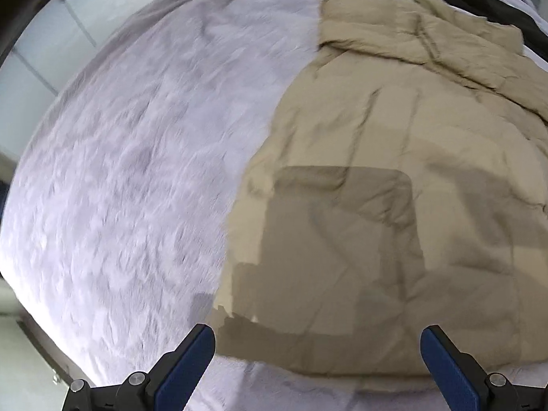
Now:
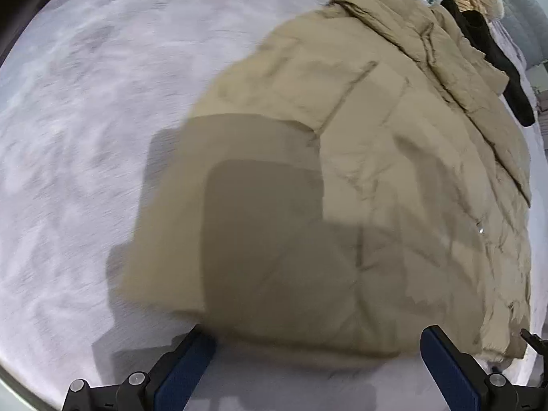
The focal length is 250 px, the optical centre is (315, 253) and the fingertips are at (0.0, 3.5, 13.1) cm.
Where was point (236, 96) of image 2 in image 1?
[261, 187]
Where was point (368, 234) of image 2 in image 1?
[408, 266]
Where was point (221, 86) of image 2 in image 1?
[249, 181]
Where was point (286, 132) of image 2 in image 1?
[308, 203]
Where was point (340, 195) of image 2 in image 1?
[375, 238]
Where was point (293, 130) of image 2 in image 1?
[315, 198]
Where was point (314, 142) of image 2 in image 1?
[339, 199]
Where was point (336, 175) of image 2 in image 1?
[369, 221]
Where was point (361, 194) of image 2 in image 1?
[397, 230]
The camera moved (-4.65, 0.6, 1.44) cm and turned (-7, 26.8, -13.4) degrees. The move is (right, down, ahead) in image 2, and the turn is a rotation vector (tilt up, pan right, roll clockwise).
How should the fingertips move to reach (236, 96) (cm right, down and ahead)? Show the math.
Match in image 1: (261, 187)
Lens distortion: too large to triangulate
Depth by eye: about 11.5 cm
Right of the camera: about -4.4 cm
Down from the camera: about -8.8 cm
From the fingertips = (right, down, depth) - fingertips = (-4.4, -8.8, 11.5) - (0.0, 3.5, 13.1) = (-4.4, -12.3, -1.6) cm
If I closed now, would that point be between the fingertips? no
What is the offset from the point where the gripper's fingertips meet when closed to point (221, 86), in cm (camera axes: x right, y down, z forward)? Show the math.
Match in image 1: (249, 181)
Lens distortion: too large to triangulate
Depth by eye: about 11.2 cm
Right of the camera: about -5.3 cm
Down from the camera: about -9.6 cm
From the fingertips = (right, down, depth) - fingertips = (-5.3, -9.6, 11.2) - (0.0, 3.5, 13.1) = (-5.3, -13.1, -1.9) cm
If I closed now, would that point be between the fingertips? no
